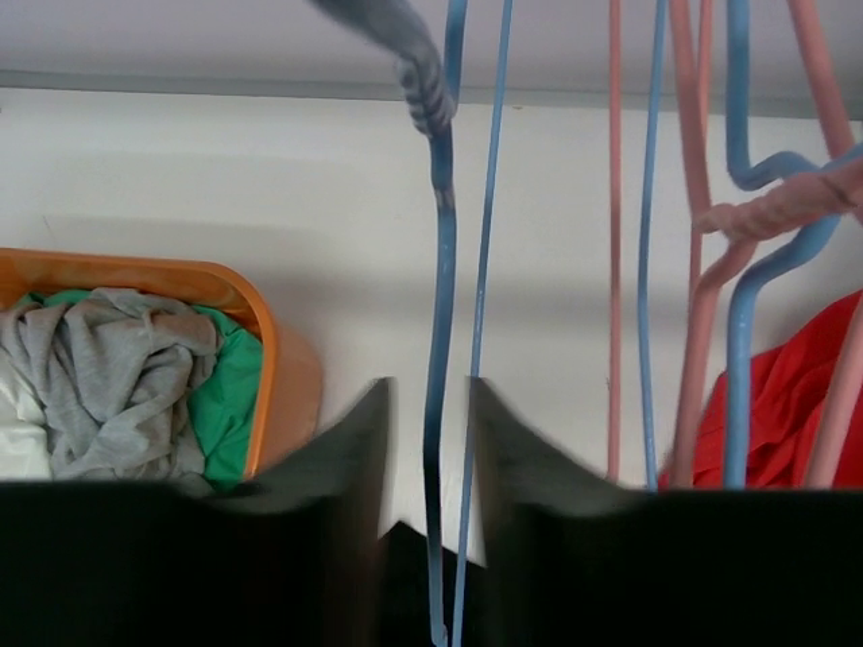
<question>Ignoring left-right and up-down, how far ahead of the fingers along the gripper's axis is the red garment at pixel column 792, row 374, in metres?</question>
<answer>0.173 m ahead.</answer>
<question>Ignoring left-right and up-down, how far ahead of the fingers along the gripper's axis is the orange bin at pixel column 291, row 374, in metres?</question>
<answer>0.150 m ahead.</answer>
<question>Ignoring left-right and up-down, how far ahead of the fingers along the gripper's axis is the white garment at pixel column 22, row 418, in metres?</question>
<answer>0.123 m ahead.</answer>
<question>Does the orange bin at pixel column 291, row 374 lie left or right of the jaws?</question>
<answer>Going by the photo, left.</answer>
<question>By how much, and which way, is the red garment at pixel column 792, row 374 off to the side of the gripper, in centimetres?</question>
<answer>Roughly 30.9 cm to the right for the red garment at pixel column 792, row 374.</answer>
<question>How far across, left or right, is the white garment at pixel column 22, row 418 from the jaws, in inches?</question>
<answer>Roughly 12.6 in to the left.</answer>
